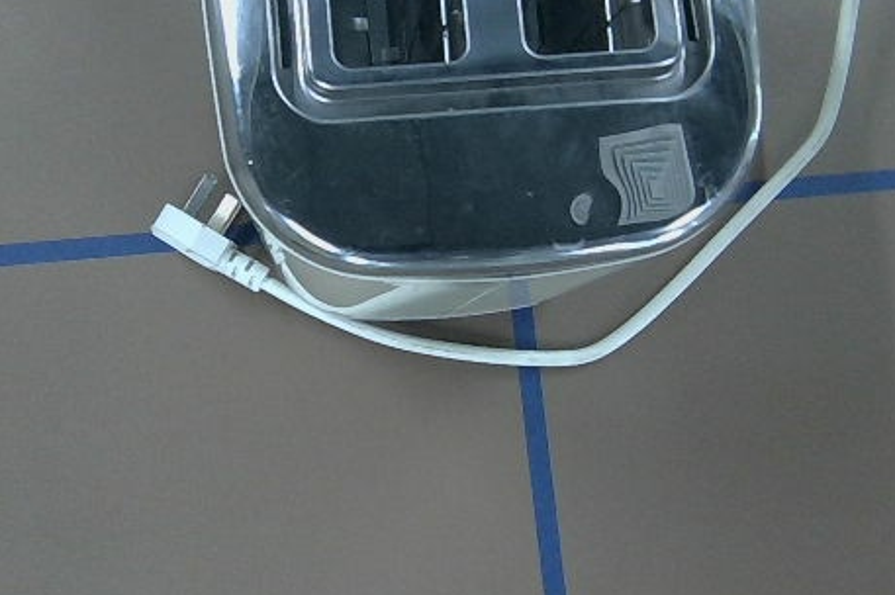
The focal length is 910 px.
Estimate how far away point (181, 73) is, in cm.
43.8
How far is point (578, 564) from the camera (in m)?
0.41
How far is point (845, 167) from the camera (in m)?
0.44
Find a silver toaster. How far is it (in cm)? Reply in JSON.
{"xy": [472, 42], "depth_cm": 25.0}
